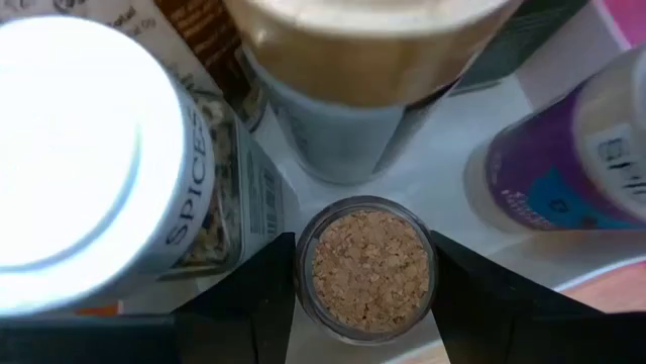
offset to the white-lidded jar marked SPICES at (70,152), gripper frame = left by 48 millimetres, then up by 43 millimetres, then back by 50 millimetres
claw tip to the cork at (369,271) distance = 27 millimetres
the tan-lidded jar at (373,40) distance (gripper tips) = 74 millimetres
